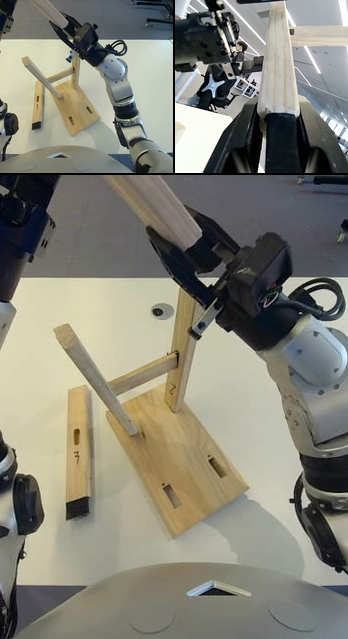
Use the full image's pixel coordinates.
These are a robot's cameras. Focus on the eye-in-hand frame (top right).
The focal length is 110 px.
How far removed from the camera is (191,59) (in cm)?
16.1

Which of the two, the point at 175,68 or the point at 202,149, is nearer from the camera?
the point at 175,68

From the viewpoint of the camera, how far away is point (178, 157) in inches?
14.69

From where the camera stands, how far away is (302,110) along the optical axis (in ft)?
0.20

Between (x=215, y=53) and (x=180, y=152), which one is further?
(x=180, y=152)

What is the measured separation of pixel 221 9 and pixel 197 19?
32 millimetres

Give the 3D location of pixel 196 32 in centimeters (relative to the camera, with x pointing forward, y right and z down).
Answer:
(13.5, -7.2, -6.0)

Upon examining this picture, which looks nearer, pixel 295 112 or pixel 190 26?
pixel 295 112

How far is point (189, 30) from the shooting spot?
0.14 m

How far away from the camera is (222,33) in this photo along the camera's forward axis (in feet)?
0.47

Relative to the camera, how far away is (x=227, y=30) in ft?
0.53

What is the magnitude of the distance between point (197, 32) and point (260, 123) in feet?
0.42

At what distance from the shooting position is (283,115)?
0.06 m

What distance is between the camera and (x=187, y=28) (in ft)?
0.45

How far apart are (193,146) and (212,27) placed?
47.3 centimetres

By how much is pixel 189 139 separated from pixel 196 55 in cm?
45.0

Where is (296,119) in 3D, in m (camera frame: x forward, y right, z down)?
(0.062, 0.021, 0.019)
